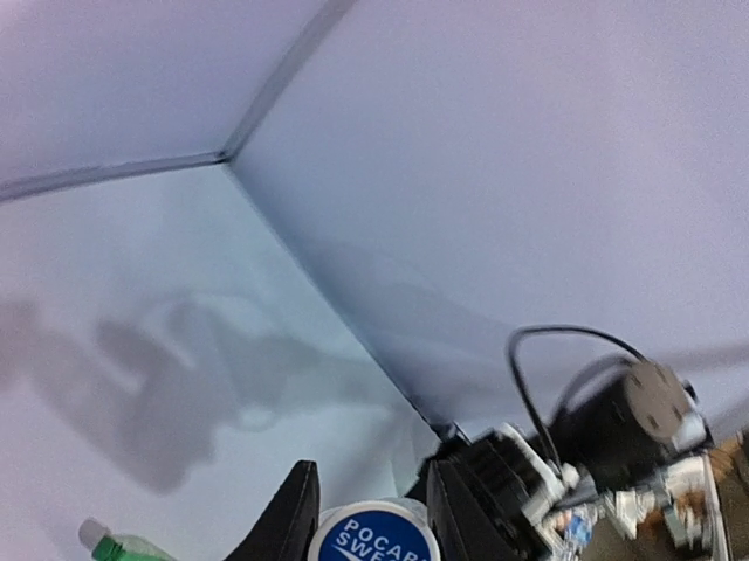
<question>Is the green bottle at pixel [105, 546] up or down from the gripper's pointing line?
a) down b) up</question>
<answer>a</answer>
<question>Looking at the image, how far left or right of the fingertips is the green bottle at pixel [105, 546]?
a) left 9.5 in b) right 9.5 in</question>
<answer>a</answer>
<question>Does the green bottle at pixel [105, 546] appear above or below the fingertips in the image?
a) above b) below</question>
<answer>b</answer>
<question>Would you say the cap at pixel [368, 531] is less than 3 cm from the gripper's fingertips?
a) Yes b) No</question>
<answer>a</answer>
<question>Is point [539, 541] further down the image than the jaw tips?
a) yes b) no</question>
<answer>a</answer>
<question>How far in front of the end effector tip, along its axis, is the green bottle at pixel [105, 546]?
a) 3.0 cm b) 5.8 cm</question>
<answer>b</answer>
